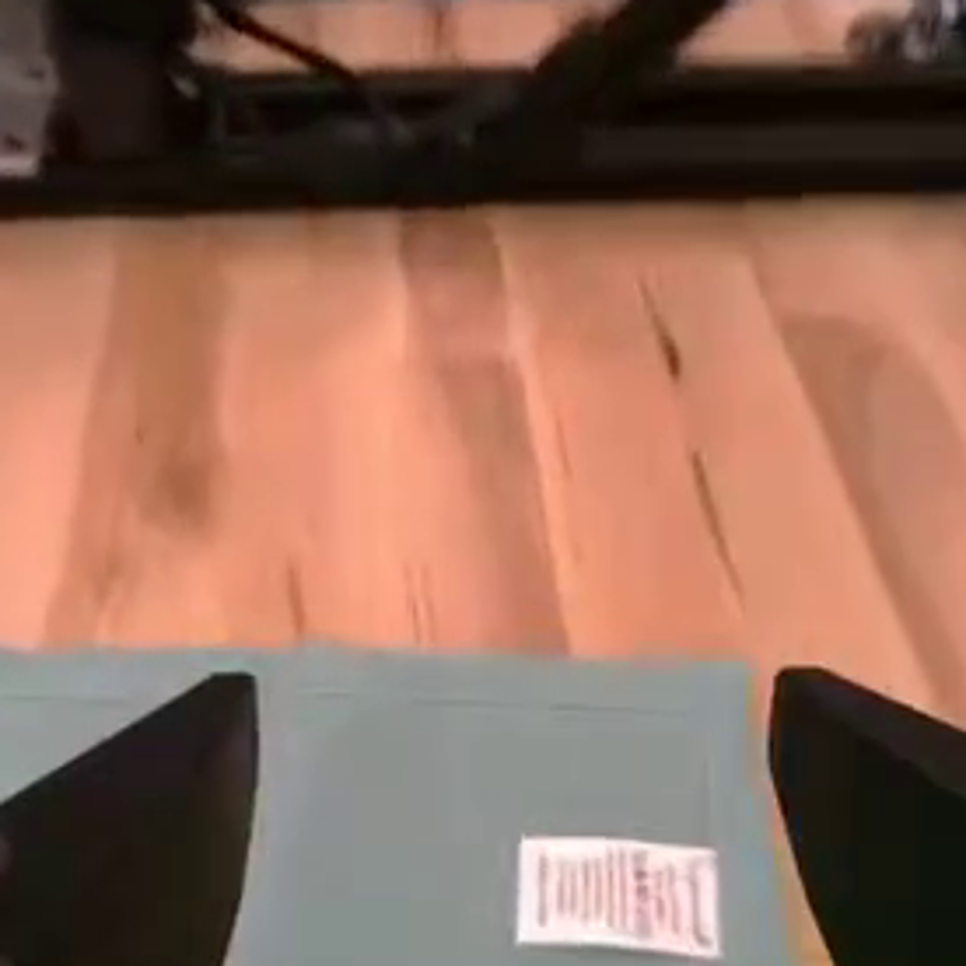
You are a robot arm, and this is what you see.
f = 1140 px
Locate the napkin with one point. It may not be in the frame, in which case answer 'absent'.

(x=446, y=810)

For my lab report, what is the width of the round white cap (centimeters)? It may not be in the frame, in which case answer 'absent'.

absent

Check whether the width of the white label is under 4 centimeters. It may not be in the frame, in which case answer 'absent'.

Yes

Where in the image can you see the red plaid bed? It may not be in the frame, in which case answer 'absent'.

absent

